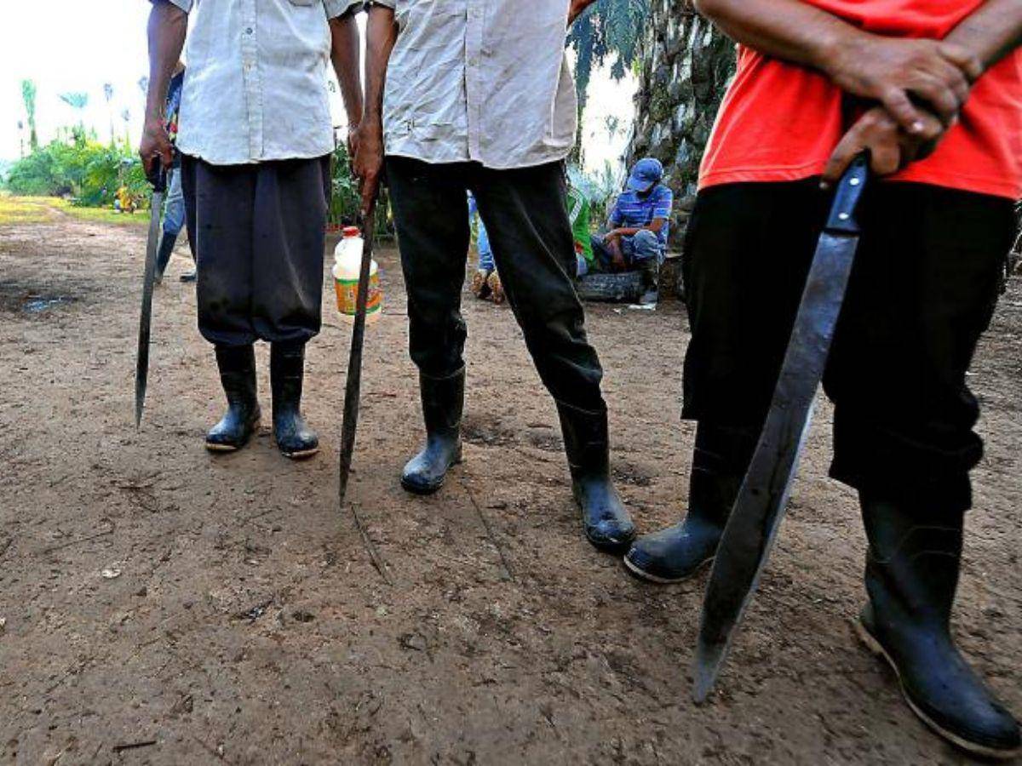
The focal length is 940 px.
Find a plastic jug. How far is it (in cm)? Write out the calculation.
Position in the image: (352, 277)
Endpoints: (344, 228), (366, 322)
Size in pixels = √((366 − 344)² + (322 − 228)²) = 97 px
Physical size ≈ 25.0 cm
Depth = focal length × physical size / size in pixels = 940 × 25.0 / 97 = 242.3 cm
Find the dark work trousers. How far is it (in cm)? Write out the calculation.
Position in the image: (873, 334)
Endpoints: (691, 224), (977, 404)
Size in pixels = √((977 − 691)² + (404 − 224)²) = 338 px
Physical size ≈ 46.0 cm
Depth = focal length × physical size / size in pixels = 940 × 46.0 / 338 = 127.9 cm
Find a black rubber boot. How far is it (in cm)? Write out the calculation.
Position in the image: (702, 511)
Endpoints: (657, 580), (743, 429)
Size in pixels = √((743 − 657)² + (580 − 429)²) = 174 px
Physical size ≈ 28.9 cm
Depth = focal length × physical size / size in pixels = 940 × 28.9 / 174 = 156.1 cm
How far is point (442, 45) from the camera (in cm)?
162.9
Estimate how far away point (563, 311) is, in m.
1.69
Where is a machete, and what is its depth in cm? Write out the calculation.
Position in the image: (778, 436)
Endpoints: (697, 701), (864, 158)
Size in pixels = √((864 − 697)² + (701 − 158)²) = 568 px
Physical size ≈ 70.9 cm
Depth = focal length × physical size / size in pixels = 940 × 70.9 / 568 = 117.3 cm
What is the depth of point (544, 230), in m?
1.68
